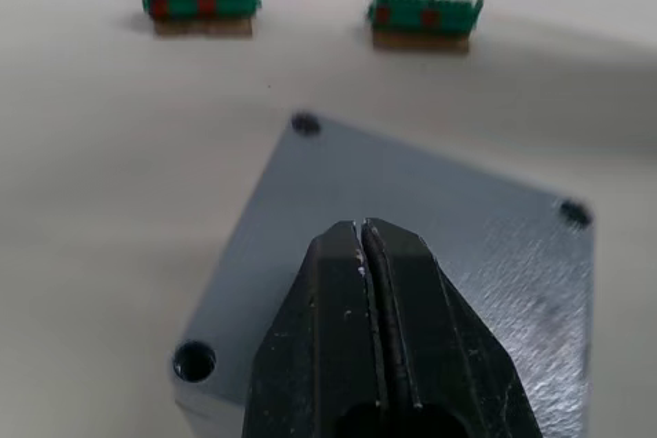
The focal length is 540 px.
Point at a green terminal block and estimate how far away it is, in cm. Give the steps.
Pixel: (407, 19)
Edges: (368, 19), (475, 23)
Span in the image = √((475 - 368)² + (23 - 19)²) = 107 px
Real span ≈ 4.6 cm
Distance from the camera = focal length · real span / span in the image = 540 · 4.6 / 107 = 23.2 cm
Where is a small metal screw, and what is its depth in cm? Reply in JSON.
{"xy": [575, 212], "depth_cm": 12.3}
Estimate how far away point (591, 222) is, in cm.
12.1
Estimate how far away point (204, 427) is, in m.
0.11
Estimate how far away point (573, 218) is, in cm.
12.2
